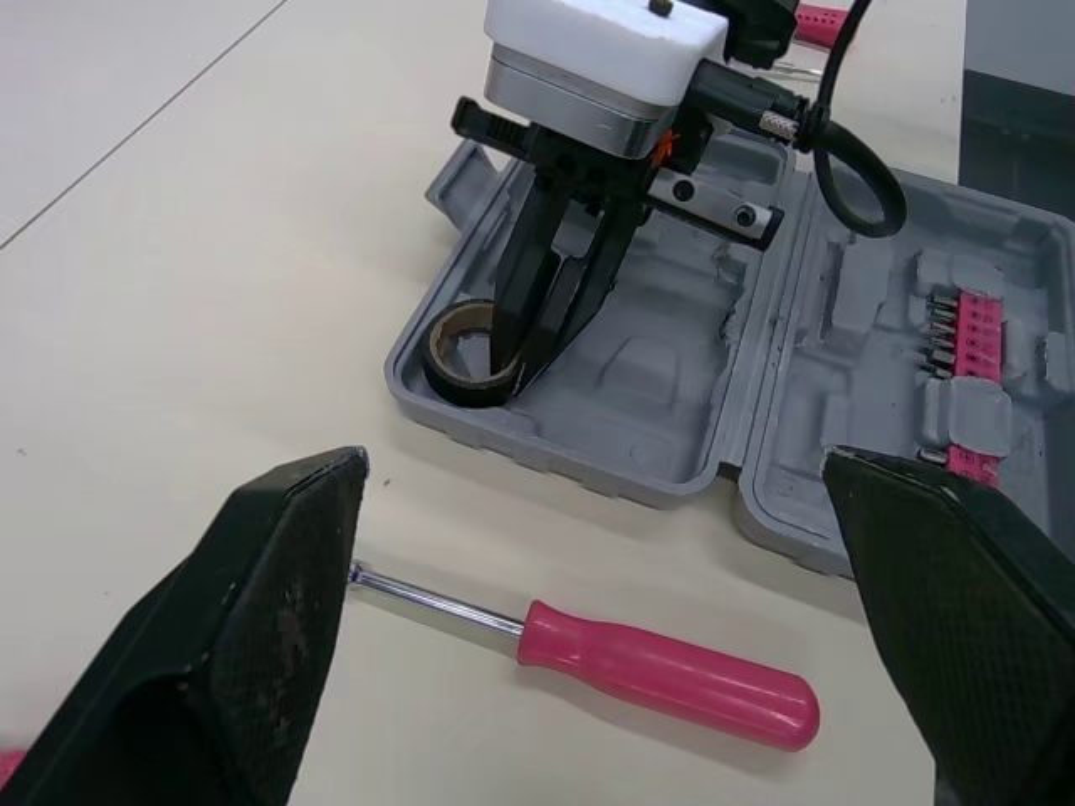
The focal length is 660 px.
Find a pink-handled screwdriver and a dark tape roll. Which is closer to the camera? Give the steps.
Pink-handled screwdriver: at (677, 679), depth ~ 18.3 cm
Dark tape roll: at (467, 318), depth ~ 24.4 cm
Compare the depths: 18.3 < 24.4
Answer: pink-handled screwdriver
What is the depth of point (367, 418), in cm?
23.7
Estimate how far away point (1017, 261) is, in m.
0.287
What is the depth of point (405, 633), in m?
0.201
